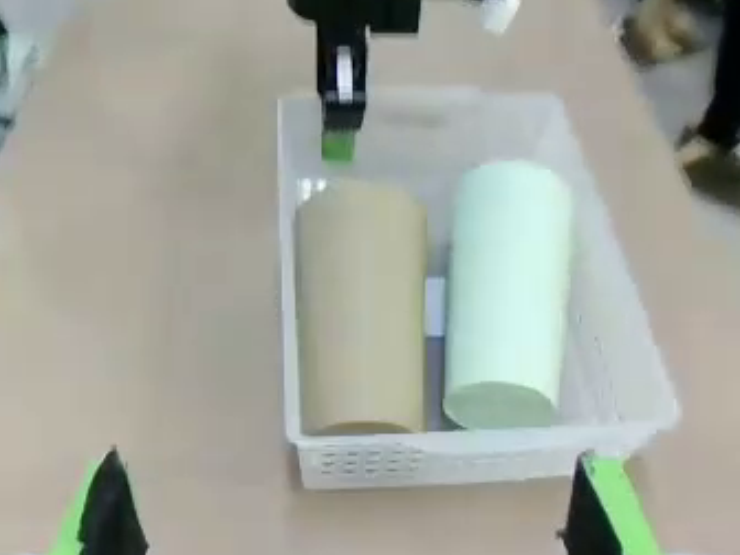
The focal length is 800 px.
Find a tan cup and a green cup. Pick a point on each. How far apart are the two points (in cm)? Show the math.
Tan cup: pixel (362, 305), depth ~ 43.9 cm
Green cup: pixel (509, 296), depth ~ 44.7 cm
Difference across the image ~ 8.4 cm
Depth difference = 44.7 - 43.9 = 0.8 cm
Straight-line distance = sqrt(difference across the image**2 + depth difference**2) = sqrt(8.4**2 + 0.8**2) = 8.4 cm
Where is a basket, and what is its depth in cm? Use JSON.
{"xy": [472, 452], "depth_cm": 39.7}
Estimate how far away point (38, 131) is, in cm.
64.6
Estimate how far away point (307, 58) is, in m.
0.746
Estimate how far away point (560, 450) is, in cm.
41.0
